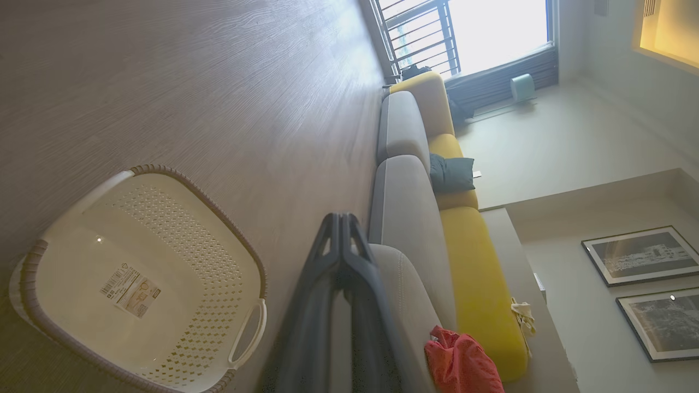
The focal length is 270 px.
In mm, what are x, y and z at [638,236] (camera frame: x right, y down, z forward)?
(2118, 346, 1831)

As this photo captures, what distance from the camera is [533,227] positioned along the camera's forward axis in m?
2.237

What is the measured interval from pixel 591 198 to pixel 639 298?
0.805 metres

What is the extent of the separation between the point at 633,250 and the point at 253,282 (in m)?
2.561

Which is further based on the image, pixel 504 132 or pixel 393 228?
pixel 504 132

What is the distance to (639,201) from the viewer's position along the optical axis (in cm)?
201.2

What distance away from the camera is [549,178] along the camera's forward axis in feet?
7.316

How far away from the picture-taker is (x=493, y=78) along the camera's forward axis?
3221 millimetres

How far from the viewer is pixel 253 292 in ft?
1.569

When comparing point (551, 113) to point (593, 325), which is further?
point (551, 113)

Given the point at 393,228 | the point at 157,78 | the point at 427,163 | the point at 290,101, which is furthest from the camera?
the point at 427,163

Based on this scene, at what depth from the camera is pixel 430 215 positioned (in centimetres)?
146.6

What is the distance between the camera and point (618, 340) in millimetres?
1473

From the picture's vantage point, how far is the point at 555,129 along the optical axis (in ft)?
8.566

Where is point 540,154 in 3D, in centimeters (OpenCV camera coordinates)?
(181.6, -32.8, 246.2)

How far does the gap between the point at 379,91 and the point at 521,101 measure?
177.2 cm

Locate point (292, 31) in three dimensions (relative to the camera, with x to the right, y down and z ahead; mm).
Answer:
(-252, -724, 1211)

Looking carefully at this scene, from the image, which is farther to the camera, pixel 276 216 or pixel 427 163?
pixel 427 163

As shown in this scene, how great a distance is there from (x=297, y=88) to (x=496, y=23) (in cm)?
310.7

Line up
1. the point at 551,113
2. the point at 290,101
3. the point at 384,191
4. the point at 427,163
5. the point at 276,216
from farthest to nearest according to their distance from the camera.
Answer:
the point at 551,113 → the point at 427,163 → the point at 384,191 → the point at 290,101 → the point at 276,216

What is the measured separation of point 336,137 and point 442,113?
1.764 metres

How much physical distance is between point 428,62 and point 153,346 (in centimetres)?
377.3

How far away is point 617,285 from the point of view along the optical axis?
1677 millimetres
